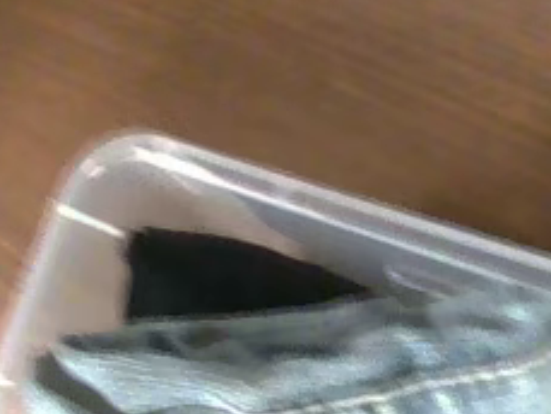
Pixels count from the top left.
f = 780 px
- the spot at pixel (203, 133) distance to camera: 398 mm
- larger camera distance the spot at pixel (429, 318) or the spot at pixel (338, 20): the spot at pixel (338, 20)
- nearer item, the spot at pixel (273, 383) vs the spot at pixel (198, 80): the spot at pixel (273, 383)
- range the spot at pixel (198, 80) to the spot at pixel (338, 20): 78 mm
